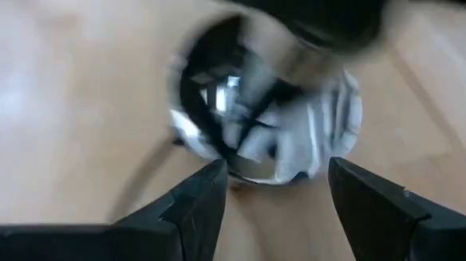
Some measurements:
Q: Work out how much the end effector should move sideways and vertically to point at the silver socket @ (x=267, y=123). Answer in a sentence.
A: For a straight-on approach to the silver socket @ (x=267, y=123), shift the end effector 0.4 centimeters left and 1.6 centimeters up.
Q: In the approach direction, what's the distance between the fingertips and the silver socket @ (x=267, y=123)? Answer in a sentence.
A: The gripper's remaining advance to be level with the silver socket @ (x=267, y=123) is 2.0 centimeters.
